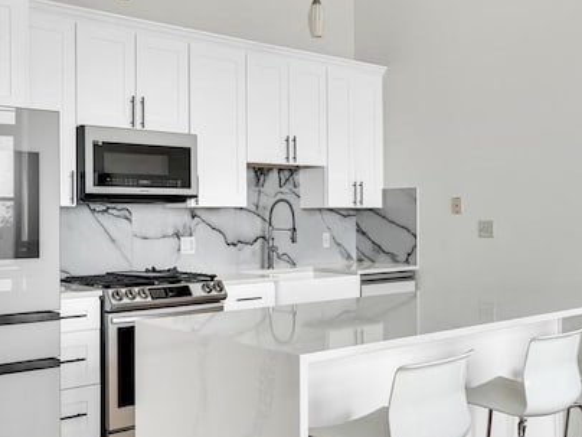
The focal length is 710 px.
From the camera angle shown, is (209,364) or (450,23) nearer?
(209,364)

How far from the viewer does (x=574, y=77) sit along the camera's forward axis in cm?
440

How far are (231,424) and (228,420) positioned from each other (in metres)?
0.02

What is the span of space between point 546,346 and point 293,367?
1.03m

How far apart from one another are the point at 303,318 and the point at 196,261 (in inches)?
95.4

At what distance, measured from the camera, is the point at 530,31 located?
462 cm

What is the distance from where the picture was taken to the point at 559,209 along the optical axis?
4.48 m

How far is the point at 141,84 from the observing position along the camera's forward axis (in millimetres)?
4184

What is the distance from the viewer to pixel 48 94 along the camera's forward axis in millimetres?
3815

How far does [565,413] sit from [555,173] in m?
1.84

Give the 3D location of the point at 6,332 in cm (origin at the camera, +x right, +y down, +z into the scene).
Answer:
(-120, 48, 299)

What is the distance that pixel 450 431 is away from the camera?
2.07 meters

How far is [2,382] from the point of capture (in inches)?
117

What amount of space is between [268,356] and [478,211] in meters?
3.28

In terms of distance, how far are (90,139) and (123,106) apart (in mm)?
324

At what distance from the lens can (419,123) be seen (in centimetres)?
535

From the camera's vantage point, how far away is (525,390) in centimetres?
243

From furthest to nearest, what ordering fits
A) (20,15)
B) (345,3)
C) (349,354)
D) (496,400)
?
(345,3), (20,15), (496,400), (349,354)

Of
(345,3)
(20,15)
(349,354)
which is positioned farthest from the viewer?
(345,3)

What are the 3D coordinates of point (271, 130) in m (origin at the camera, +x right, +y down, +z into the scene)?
(-0.13, -0.60, 4.88)

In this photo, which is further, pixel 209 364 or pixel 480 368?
pixel 480 368

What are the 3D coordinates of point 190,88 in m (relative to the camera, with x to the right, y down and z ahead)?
(-0.62, -0.81, 4.41)
